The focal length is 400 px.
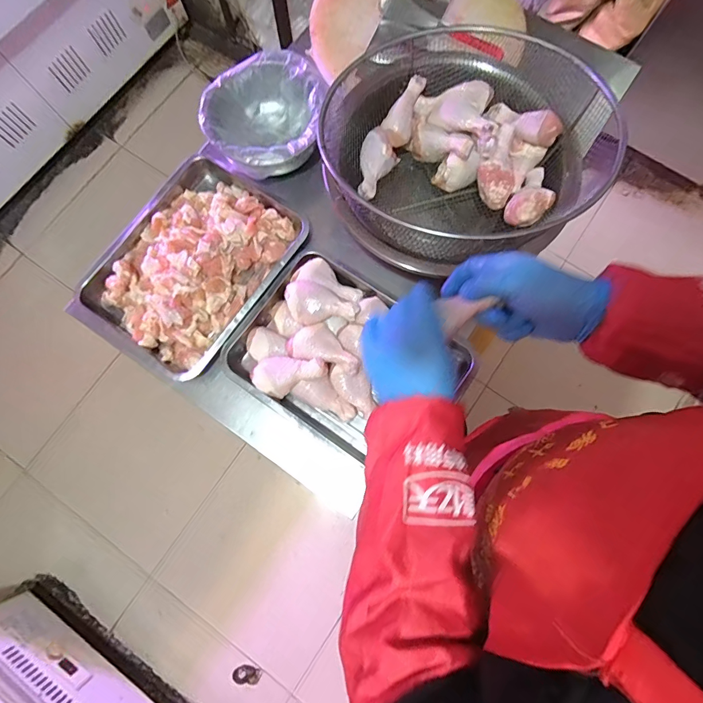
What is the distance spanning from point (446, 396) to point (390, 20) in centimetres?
73.8

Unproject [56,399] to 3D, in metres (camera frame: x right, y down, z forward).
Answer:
(-1.149, 0.189, 1.550)

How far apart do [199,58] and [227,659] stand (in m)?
2.284

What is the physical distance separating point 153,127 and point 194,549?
1.691 metres

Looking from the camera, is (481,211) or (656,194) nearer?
(481,211)

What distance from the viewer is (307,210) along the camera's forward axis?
0.713 meters

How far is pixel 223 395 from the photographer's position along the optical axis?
2.117ft

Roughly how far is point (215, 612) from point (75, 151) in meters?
1.840

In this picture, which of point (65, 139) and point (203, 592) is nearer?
point (203, 592)

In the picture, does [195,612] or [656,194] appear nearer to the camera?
[195,612]

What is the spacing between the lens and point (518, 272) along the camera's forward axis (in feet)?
1.229

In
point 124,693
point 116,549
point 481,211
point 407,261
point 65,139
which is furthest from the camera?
point 65,139

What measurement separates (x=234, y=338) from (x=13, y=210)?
5.183 ft

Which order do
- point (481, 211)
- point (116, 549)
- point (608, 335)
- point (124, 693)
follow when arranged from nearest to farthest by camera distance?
point (608, 335) → point (481, 211) → point (124, 693) → point (116, 549)

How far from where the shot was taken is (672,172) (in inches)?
58.75

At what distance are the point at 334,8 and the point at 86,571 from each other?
5.635ft

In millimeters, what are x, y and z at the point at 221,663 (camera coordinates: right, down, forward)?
(-405, 971, 1241)

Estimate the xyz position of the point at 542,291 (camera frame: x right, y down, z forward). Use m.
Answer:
(0.177, -0.056, 0.370)

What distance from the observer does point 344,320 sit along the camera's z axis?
628mm

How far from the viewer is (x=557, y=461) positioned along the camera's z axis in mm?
332

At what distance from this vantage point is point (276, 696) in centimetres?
123.8

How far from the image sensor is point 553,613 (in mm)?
210

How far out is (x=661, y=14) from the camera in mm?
1164
